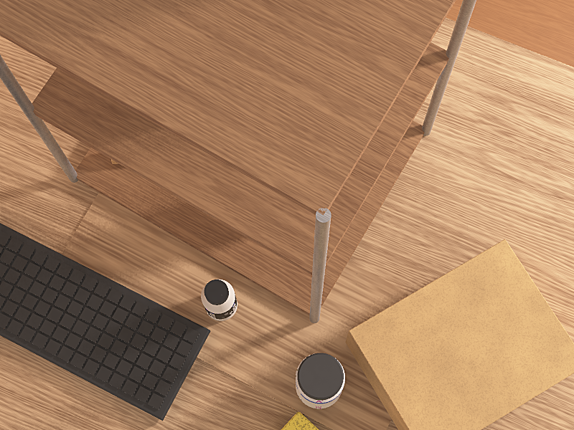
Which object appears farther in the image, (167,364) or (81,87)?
(167,364)

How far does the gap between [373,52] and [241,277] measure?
544 mm

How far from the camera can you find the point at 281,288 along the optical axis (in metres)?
1.44

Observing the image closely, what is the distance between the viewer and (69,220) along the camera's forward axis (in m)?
1.48

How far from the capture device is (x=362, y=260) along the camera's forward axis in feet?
4.81

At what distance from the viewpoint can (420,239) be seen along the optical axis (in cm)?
147.2

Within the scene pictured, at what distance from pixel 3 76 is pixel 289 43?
1.076ft

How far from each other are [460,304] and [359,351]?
0.450ft

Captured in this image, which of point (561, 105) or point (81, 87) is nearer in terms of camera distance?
point (81, 87)

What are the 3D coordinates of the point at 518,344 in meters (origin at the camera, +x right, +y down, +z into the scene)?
(0.281, 0.157, 1.335)

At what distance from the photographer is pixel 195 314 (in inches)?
56.90

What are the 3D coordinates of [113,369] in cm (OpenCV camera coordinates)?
(-22.4, 19.9, 141.3)

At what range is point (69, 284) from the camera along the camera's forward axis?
4.724 feet

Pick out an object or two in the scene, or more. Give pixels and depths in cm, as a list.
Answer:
- jar [319,380]: 131.8 cm

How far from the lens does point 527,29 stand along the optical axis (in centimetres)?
223.3

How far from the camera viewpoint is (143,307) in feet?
4.70

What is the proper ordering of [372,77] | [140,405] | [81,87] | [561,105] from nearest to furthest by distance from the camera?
[372,77] < [81,87] < [140,405] < [561,105]

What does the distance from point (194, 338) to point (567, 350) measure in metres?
0.47
